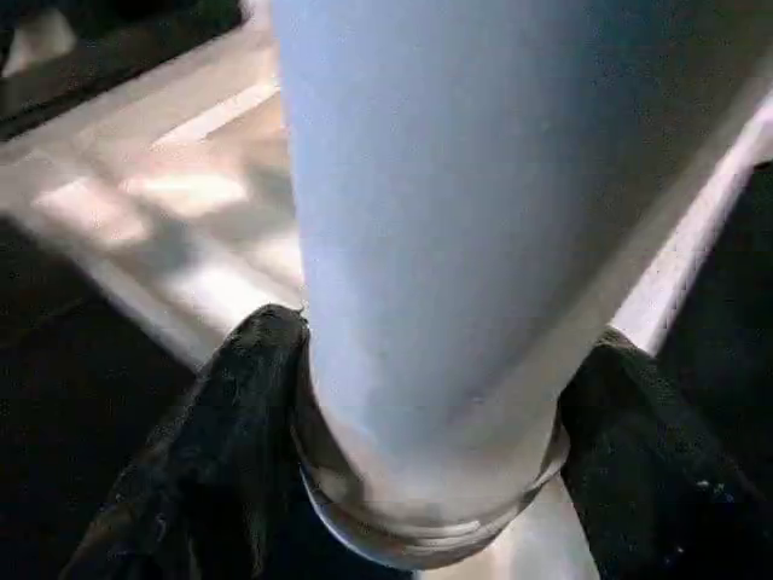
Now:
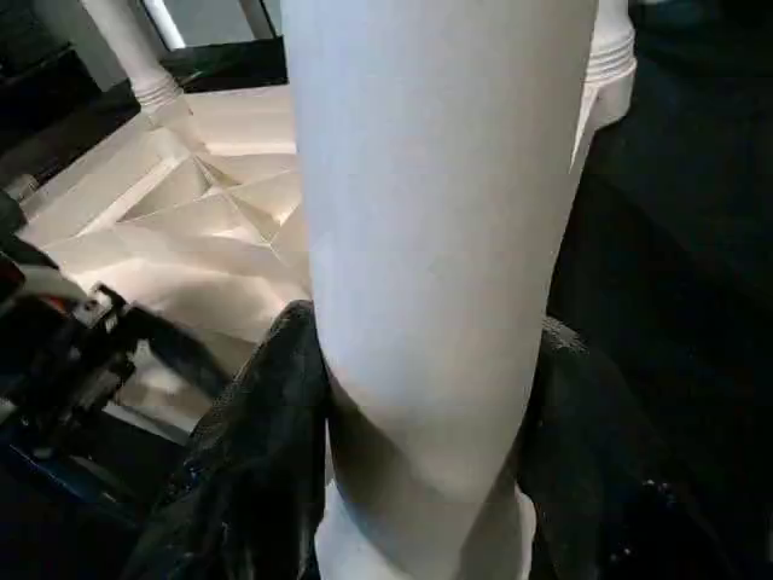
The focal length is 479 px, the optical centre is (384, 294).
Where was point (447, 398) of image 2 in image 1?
moved
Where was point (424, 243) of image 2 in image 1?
moved
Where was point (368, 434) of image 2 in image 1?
on the gripper
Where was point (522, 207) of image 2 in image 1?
moved
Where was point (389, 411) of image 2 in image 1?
moved
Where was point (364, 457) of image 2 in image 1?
on the gripper
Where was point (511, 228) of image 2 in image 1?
moved
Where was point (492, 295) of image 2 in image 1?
moved
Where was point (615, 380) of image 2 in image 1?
on the gripper
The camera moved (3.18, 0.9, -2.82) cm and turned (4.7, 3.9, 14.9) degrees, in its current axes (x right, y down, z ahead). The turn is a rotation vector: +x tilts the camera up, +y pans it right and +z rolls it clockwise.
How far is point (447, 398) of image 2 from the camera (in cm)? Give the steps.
Match in image 1: it moved, so can't triangulate
Estimated depth ~ 7.6 cm
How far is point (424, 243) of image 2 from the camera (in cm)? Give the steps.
Match in image 1: it moved, so can't triangulate
Estimated depth ~ 6.4 cm
